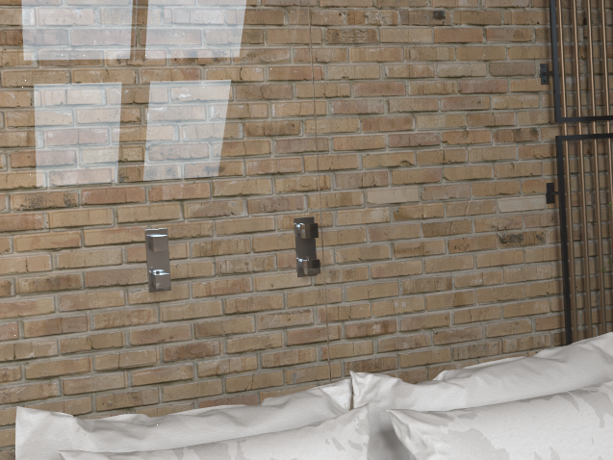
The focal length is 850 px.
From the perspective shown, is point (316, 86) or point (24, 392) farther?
point (316, 86)

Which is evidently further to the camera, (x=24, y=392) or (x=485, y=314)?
(x=485, y=314)

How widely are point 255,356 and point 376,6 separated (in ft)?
3.55

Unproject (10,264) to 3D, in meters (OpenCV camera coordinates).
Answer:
(-0.76, 0.09, 2.18)

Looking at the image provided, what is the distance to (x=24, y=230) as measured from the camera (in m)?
2.19

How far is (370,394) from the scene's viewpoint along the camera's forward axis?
2.30 meters

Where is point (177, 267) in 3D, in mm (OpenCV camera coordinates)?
(-354, 101, 2334)

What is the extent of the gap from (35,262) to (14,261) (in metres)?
0.05

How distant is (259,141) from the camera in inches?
94.5

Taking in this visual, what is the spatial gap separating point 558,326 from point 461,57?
3.01ft

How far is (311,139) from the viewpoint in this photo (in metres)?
2.45

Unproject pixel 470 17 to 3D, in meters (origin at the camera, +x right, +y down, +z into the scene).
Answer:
(0.50, -0.65, 2.62)

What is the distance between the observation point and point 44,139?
2195mm

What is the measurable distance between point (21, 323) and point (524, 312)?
1.52 meters

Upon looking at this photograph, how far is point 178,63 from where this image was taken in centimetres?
231

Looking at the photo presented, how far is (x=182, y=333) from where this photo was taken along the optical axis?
2.35 m

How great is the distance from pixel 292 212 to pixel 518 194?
2.48 feet

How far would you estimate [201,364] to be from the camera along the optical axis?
2371 mm

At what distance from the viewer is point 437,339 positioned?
2626mm

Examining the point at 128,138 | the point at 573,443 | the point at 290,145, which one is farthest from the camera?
the point at 290,145

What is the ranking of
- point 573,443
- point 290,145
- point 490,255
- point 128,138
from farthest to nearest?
1. point 490,255
2. point 290,145
3. point 128,138
4. point 573,443

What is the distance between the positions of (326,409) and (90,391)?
63 centimetres
